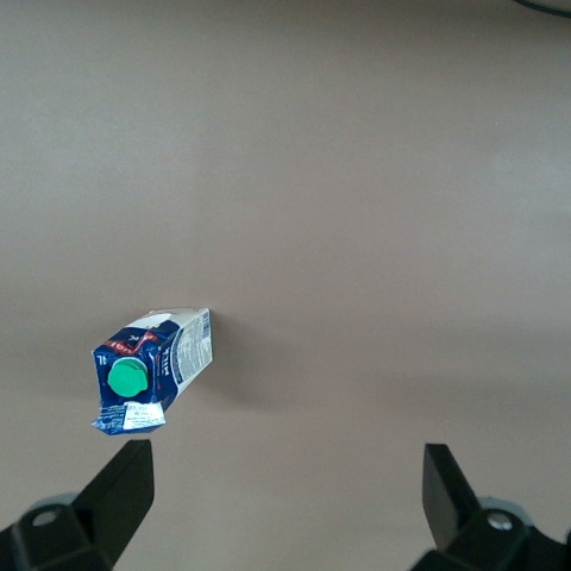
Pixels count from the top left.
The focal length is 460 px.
> Distance from the jaw tips to the green cap seen at (127, 375) along the approach axis? Answer in cm. Return JSON.
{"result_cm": 22.4}
> How far is the green cap seen at (127, 375) laterally from where the fingertips are? Answer in cm. Return JSON. Use signs: + is right.
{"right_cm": -15.3}
